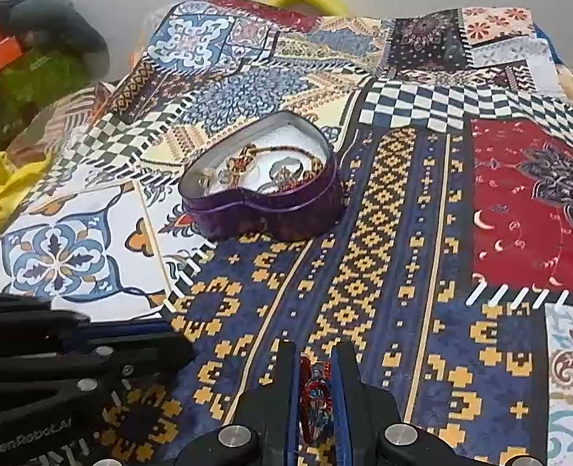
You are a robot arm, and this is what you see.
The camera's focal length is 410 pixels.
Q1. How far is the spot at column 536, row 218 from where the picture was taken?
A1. about 19.2 cm

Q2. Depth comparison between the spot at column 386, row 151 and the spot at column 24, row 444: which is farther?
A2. the spot at column 386, row 151

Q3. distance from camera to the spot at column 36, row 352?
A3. about 15.9 cm

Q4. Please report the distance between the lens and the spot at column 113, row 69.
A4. about 166.1 cm

